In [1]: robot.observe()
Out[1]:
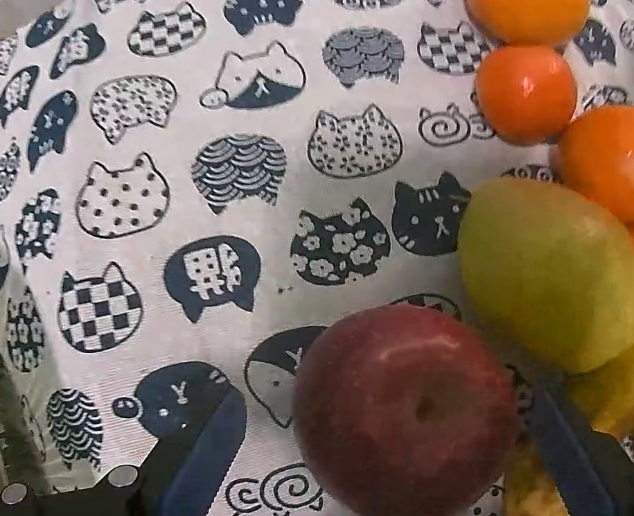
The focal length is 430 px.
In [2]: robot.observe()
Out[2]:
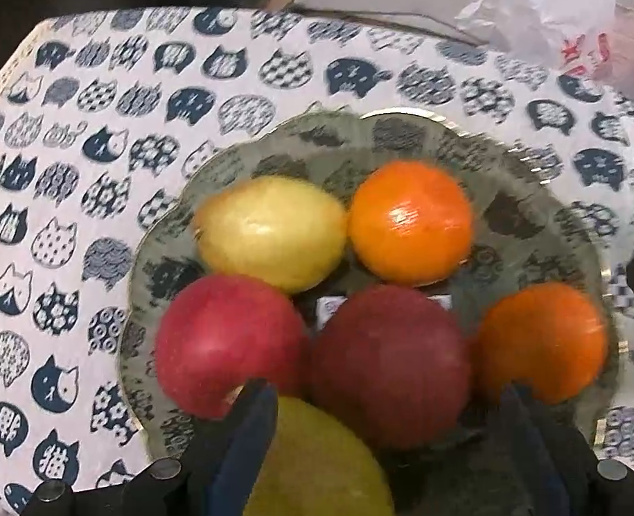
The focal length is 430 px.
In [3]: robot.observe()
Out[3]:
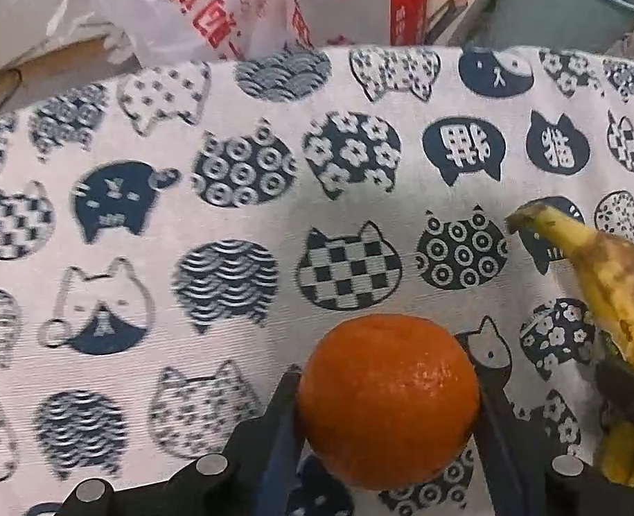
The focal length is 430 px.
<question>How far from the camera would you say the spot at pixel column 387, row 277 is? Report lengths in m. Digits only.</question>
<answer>0.165</answer>
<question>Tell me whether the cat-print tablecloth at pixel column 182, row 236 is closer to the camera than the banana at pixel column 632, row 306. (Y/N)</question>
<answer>N</answer>
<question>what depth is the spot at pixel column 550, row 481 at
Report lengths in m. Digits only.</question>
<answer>0.064</answer>
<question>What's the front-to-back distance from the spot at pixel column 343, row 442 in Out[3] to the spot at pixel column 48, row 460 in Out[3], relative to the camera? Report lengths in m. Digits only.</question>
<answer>0.035</answer>
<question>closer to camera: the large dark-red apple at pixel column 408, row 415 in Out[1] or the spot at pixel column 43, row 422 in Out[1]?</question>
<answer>large dark-red apple at pixel column 408, row 415 in Out[1]</answer>
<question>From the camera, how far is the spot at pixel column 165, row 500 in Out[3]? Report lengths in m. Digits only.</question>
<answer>0.070</answer>
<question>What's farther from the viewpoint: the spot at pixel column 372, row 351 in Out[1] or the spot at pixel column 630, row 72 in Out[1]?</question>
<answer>spot at pixel column 630, row 72 in Out[1]</answer>
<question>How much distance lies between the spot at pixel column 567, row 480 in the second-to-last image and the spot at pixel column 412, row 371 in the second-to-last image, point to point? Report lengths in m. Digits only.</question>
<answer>0.090</answer>
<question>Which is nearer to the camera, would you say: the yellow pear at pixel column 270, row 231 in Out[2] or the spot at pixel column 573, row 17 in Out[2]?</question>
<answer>yellow pear at pixel column 270, row 231 in Out[2]</answer>
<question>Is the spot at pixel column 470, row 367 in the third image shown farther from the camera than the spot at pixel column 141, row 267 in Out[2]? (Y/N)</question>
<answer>N</answer>
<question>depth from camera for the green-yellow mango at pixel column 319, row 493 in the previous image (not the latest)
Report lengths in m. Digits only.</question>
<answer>0.121</answer>
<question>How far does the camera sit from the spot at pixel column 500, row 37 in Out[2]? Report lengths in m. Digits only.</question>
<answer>0.606</answer>
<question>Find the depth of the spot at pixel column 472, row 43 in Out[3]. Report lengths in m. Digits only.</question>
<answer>0.643</answer>
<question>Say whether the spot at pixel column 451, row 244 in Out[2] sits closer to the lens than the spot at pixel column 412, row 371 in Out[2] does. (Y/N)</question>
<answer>N</answer>
